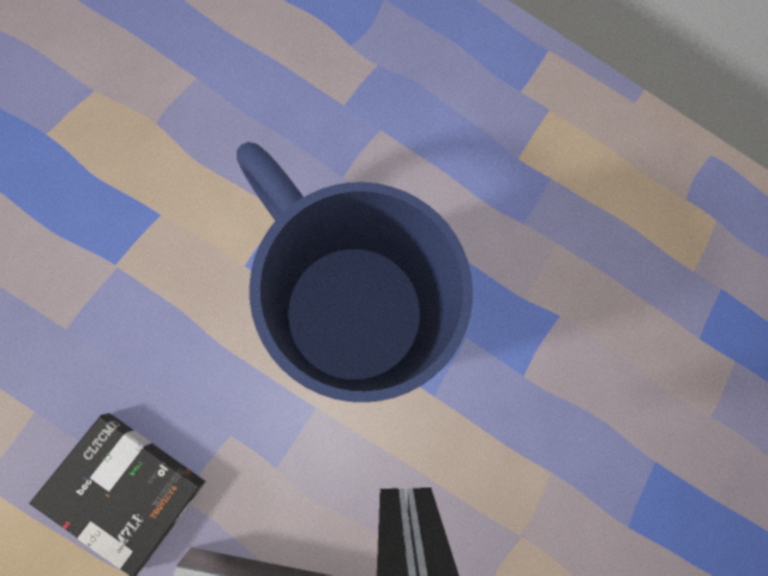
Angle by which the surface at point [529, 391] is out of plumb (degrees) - 90°
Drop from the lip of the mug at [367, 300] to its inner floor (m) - 0.068 m
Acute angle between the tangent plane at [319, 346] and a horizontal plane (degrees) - 0°
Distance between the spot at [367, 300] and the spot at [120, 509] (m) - 0.134 m
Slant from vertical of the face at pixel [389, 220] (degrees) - 1°
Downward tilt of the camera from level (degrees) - 78°
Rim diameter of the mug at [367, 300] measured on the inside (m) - 0.065 m
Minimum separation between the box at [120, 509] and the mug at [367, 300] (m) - 0.064 m
